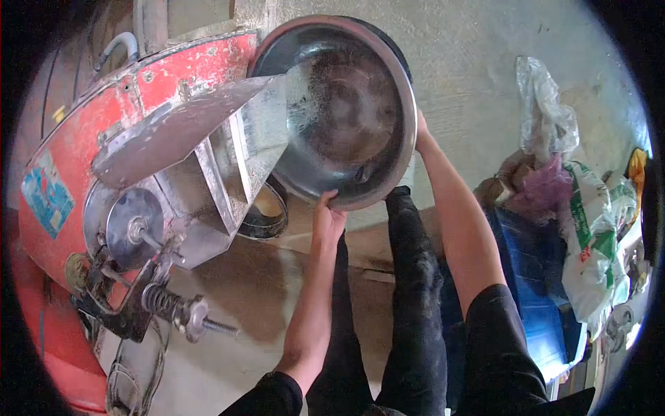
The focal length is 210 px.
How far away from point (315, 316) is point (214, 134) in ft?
1.23

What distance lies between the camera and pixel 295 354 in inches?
12.67

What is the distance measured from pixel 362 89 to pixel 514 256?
0.66 meters

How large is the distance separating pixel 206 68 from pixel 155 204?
0.868 ft

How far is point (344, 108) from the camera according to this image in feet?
1.52

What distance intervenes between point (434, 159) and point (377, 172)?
137 millimetres

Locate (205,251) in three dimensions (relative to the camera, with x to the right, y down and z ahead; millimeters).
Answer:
(-203, 61, 290)

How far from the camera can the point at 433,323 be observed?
31.7 cm

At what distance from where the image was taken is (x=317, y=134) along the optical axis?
0.54m

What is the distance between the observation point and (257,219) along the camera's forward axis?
1.02 meters

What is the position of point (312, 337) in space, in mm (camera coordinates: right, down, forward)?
(-40, 234, 348)

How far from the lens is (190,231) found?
0.30 meters

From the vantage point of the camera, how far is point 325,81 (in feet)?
1.44

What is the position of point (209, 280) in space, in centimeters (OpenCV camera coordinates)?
(-78.8, 42.9, 112.7)

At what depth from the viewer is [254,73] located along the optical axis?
0.39 meters

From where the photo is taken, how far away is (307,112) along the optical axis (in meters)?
0.51

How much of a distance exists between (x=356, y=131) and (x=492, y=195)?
64.0 centimetres
